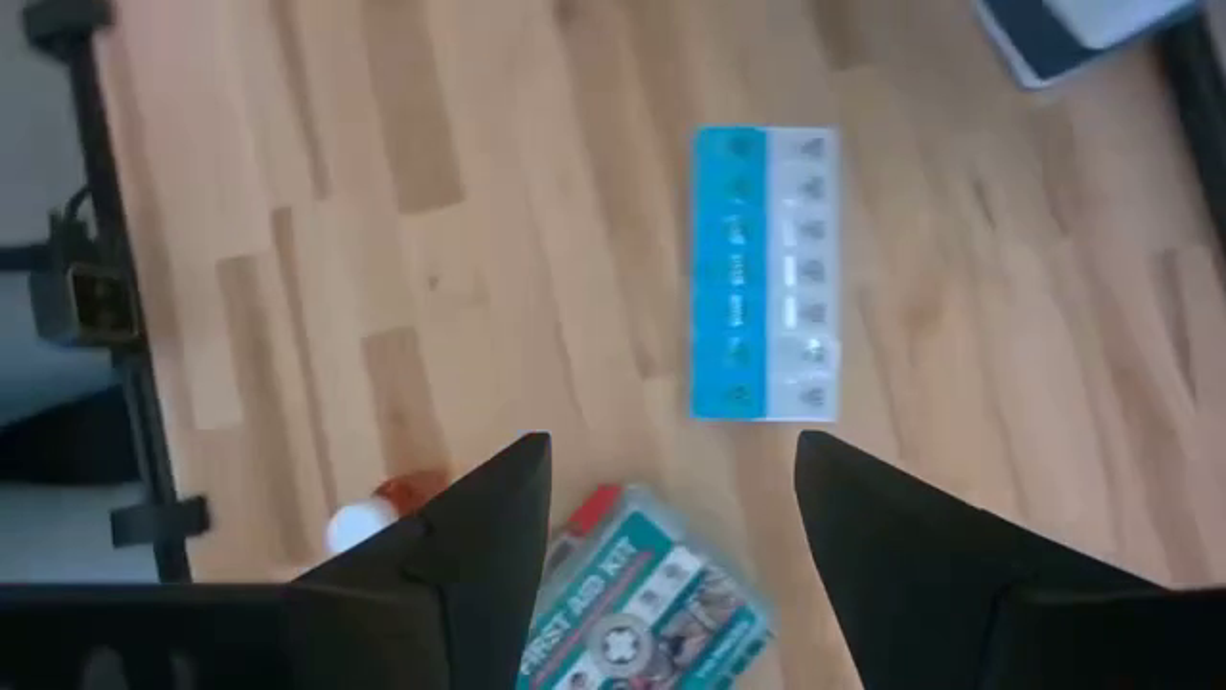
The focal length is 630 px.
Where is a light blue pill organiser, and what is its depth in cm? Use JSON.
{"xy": [761, 269], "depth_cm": 38.7}
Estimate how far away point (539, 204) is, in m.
0.425
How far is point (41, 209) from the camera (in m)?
0.417
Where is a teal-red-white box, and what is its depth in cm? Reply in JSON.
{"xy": [642, 598], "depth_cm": 35.7}
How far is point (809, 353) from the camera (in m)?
0.383
